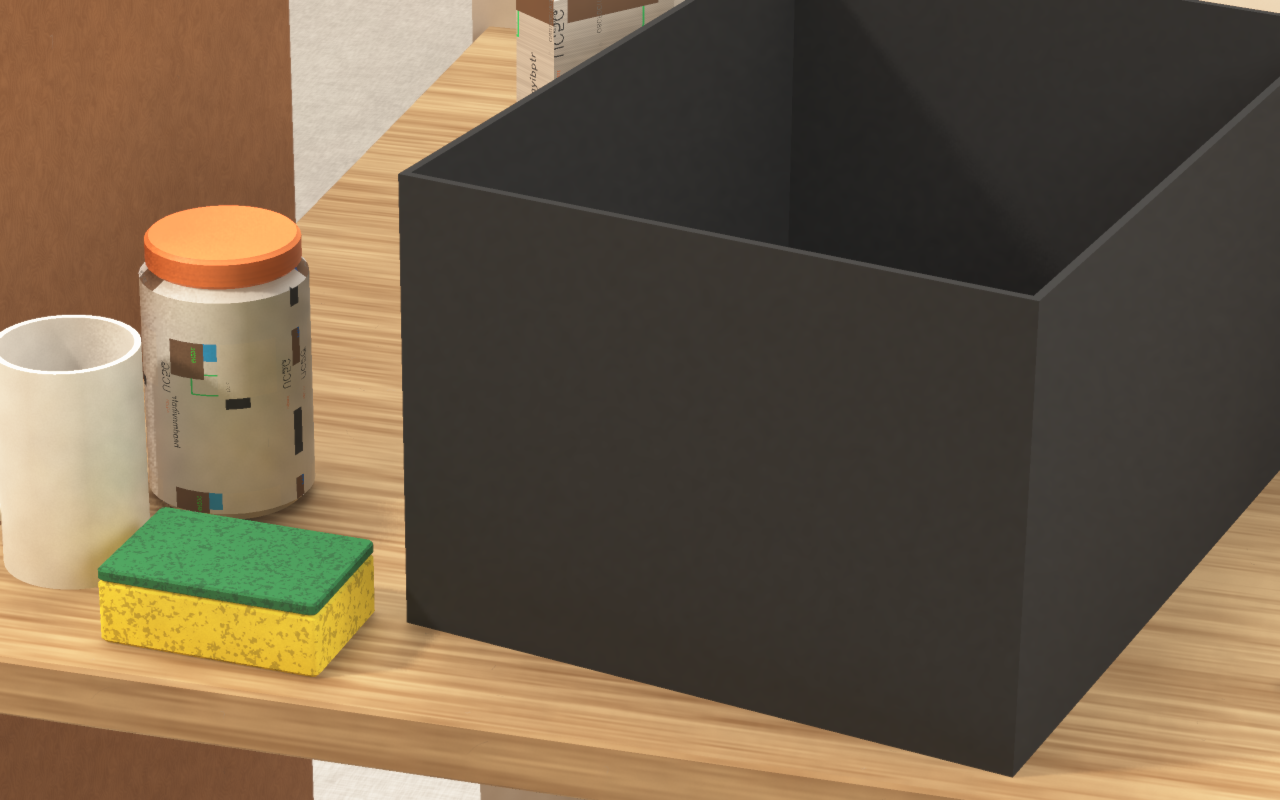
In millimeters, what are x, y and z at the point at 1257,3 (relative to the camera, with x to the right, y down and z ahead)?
(388, -249, 2375)

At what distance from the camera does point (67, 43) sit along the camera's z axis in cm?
221.6

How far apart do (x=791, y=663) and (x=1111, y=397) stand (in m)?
0.180

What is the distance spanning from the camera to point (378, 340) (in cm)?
203.6

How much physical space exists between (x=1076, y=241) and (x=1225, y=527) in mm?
200

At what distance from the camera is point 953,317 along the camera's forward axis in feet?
5.063

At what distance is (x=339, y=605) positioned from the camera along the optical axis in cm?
169.9

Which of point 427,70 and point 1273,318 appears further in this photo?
point 427,70

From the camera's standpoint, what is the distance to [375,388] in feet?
6.491

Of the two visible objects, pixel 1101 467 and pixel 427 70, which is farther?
pixel 427 70

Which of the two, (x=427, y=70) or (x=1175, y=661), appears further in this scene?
(x=427, y=70)

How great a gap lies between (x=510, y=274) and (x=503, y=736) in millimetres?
201

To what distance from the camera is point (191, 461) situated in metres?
1.818

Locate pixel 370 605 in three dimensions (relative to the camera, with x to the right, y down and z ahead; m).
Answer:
(-0.124, 0.094, 1.737)

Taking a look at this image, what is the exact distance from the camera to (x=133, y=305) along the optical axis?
2364mm

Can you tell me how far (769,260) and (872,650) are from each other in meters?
0.178

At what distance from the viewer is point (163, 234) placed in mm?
1807
